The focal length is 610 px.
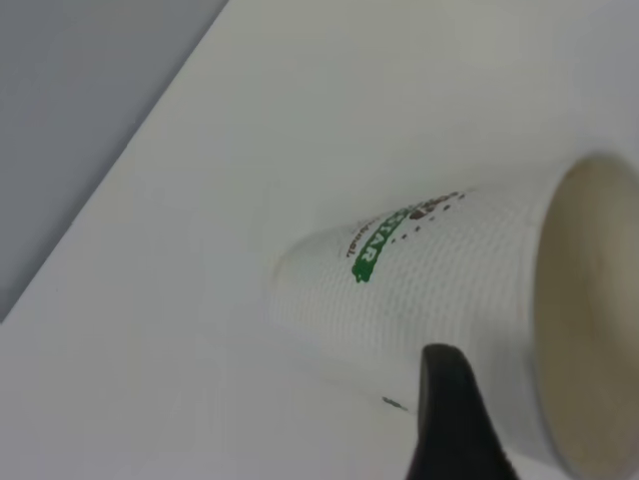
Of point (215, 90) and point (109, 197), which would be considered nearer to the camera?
point (215, 90)

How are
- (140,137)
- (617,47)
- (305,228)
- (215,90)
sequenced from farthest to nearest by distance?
(140,137) → (215,90) → (305,228) → (617,47)

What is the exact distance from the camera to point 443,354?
0.12 m

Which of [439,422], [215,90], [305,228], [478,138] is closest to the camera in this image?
[439,422]

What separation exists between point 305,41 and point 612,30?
0.526 feet

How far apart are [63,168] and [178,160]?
116mm

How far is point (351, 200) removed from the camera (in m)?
0.31

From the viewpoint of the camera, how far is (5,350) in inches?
20.94

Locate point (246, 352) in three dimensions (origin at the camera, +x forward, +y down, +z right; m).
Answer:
(0.335, 0.061, -0.040)

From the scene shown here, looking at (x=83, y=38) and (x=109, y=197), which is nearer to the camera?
(x=83, y=38)

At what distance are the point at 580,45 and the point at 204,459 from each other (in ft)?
0.93

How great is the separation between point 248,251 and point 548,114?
177 millimetres

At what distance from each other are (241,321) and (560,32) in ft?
0.69

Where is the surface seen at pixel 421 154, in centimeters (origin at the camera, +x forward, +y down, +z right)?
(28.2, -3.9, 4.7)

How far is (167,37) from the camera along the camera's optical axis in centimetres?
42.5

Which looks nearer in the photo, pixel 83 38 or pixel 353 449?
pixel 353 449

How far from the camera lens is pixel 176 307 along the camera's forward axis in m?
0.39

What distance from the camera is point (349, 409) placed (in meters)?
0.29

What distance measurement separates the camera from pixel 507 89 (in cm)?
25.9

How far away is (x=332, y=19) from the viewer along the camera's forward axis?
32.8 centimetres

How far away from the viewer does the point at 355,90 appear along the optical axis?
31.5 centimetres

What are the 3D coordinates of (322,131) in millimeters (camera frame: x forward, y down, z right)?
(326, -58, 1)

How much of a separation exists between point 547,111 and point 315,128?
0.409 feet
